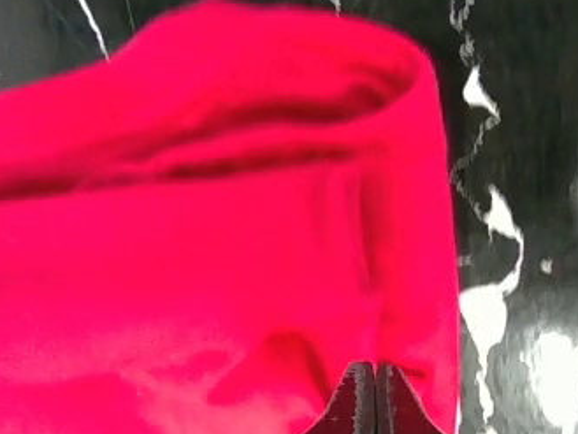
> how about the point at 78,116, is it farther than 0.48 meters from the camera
No.
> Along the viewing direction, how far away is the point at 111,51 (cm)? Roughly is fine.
21 centimeters.
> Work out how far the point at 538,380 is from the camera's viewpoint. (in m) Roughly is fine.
0.19 meters.
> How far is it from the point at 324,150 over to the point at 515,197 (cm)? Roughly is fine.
5 centimeters.
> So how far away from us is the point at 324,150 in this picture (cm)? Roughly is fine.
18 centimeters.
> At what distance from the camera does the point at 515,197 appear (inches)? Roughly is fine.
7 inches.
